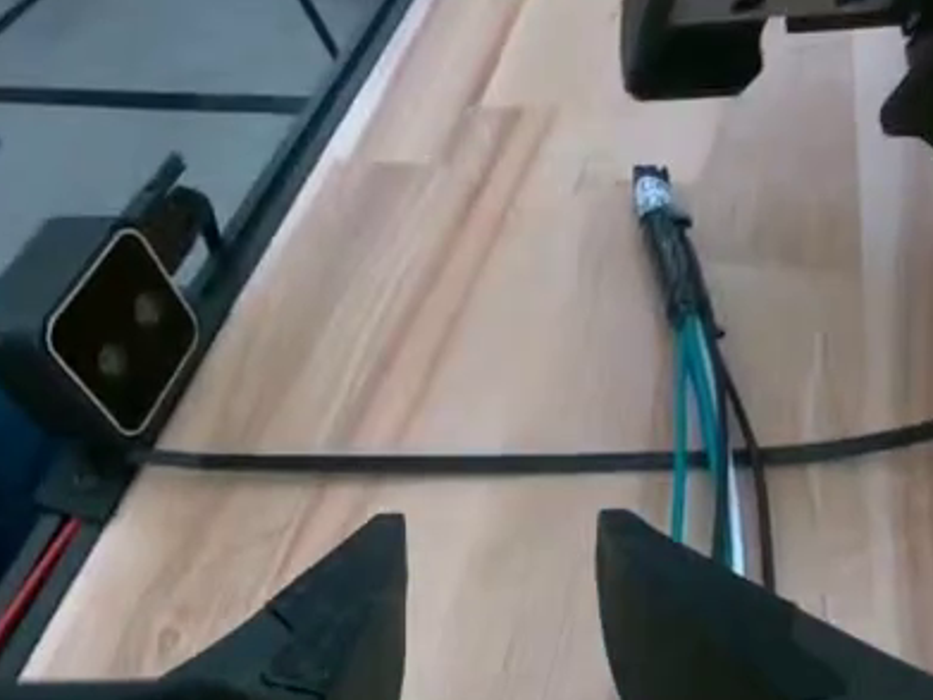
the thin black plastic ziptie lateral side	right
